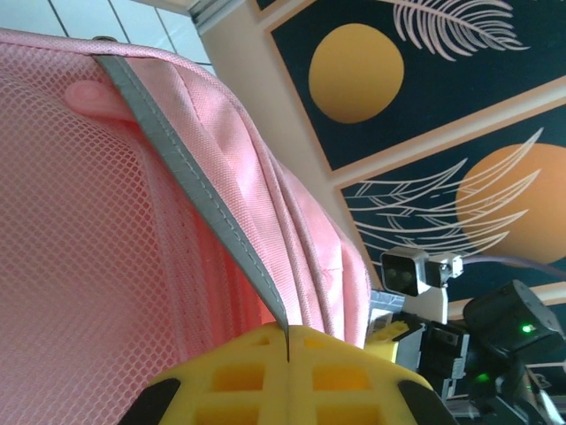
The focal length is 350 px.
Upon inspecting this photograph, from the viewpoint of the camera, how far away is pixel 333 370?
0.072 meters

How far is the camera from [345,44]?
654 millimetres

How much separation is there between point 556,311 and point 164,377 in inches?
32.16

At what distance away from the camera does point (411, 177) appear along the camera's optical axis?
26.94 inches

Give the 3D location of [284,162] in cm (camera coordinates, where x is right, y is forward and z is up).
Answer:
(0.7, 77.9, 11.6)

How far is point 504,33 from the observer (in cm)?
55.5

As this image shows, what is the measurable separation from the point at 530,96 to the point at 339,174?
13.84 inches

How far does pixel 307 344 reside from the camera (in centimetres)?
7.9

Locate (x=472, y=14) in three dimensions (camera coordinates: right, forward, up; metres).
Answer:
(0.312, 0.564, 0.325)

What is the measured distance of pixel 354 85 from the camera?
2.203 ft

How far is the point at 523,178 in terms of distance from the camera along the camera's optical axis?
23.96 inches

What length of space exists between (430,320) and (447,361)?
0.038 metres

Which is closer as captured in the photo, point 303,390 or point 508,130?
point 303,390

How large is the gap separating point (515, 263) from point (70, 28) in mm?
810

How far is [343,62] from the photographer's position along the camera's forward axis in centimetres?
66.6

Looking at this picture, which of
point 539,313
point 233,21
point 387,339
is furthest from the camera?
point 233,21

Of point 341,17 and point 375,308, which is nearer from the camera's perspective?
point 375,308
